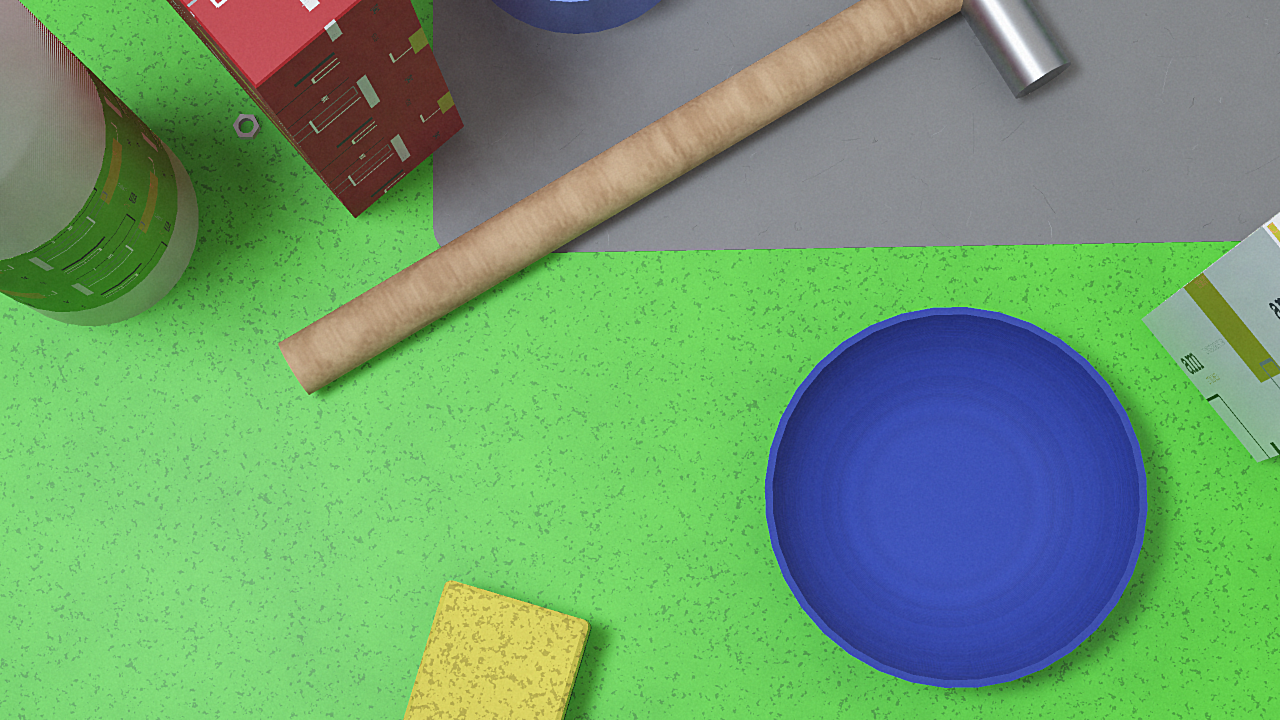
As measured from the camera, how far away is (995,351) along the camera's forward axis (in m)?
0.94

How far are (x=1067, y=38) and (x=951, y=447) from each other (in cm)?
17.9

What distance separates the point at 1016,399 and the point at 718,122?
165mm

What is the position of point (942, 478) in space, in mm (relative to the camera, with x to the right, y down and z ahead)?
(123, 48, 948)

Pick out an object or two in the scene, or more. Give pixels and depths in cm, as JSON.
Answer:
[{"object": "nut", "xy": [241, 121], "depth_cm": 97.5}]

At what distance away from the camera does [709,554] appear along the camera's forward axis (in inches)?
37.41

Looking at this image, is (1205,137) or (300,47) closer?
(300,47)

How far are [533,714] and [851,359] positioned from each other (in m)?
0.19

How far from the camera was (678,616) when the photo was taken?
0.95 metres

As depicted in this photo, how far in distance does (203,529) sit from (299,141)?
0.20 meters

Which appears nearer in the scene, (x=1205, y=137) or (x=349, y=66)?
(x=349, y=66)

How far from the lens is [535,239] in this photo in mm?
944

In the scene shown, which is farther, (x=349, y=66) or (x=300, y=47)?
(x=349, y=66)

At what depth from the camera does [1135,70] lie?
3.186ft

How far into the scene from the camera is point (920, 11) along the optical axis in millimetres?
952

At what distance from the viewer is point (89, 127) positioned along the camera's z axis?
797 millimetres

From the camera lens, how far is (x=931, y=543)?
3.099 ft

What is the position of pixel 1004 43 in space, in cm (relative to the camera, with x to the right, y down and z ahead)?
(14.8, -12.9, 94.9)
